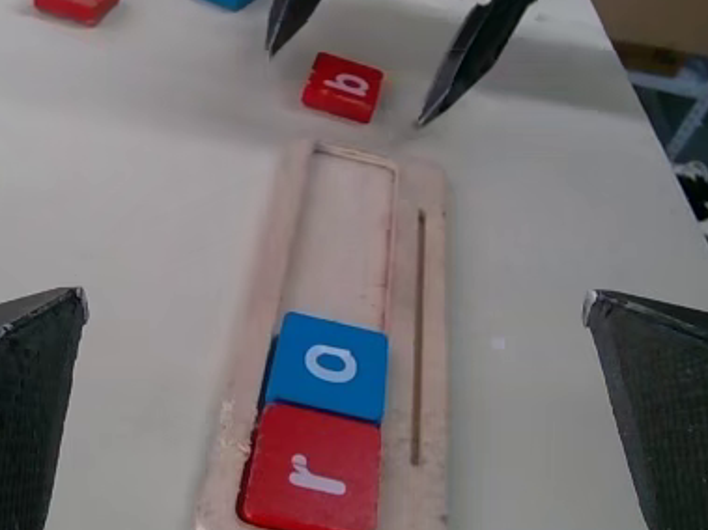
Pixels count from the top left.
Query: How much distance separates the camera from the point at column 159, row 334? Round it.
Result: Close to 8 inches.
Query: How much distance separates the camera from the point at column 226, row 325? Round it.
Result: Close to 8 inches.
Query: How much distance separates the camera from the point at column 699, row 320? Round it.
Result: Close to 3 inches.
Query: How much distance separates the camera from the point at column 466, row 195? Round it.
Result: Close to 12 inches.
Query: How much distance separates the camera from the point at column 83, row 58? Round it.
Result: Close to 11 inches.
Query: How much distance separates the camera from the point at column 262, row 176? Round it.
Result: Close to 10 inches.
